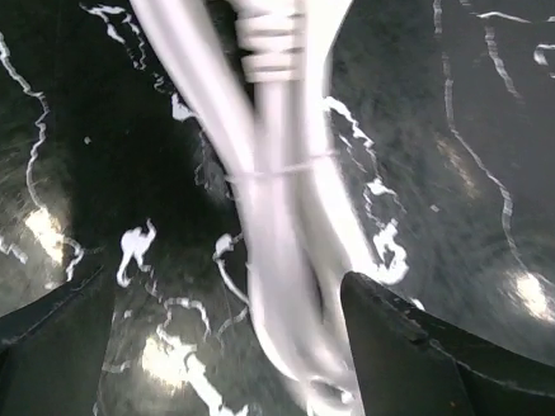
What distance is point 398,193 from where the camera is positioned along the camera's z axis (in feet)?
0.584

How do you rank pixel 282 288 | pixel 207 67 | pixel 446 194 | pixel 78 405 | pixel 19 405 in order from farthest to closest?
pixel 446 194 > pixel 282 288 > pixel 207 67 > pixel 78 405 > pixel 19 405

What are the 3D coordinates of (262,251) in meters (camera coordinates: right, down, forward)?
(-0.005, 0.014, 0.156)

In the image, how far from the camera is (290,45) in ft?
0.445

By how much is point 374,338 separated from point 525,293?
0.108 metres

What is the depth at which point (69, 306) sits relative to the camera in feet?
0.349

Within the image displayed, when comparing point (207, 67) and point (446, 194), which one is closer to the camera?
point (207, 67)

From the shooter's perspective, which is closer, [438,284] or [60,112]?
[60,112]

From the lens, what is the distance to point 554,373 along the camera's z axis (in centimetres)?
8.4

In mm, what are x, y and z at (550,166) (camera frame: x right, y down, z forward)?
(99, -15, 189)

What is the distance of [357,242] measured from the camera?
0.560 ft

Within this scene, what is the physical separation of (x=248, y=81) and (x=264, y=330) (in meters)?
0.083

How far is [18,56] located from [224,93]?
6.2cm

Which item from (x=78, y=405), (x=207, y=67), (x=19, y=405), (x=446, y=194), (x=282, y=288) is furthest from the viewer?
(x=446, y=194)

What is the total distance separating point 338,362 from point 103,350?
0.083 m

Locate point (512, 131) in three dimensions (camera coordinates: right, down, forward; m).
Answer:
(0.082, -0.027, 0.182)

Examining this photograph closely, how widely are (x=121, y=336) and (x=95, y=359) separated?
0.143 ft

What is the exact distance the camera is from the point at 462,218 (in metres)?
0.187

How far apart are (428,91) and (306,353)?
98 mm

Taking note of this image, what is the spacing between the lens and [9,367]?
7.7cm

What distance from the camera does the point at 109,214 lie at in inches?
6.21

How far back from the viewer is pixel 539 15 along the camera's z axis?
172 mm

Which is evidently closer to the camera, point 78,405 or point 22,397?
point 22,397
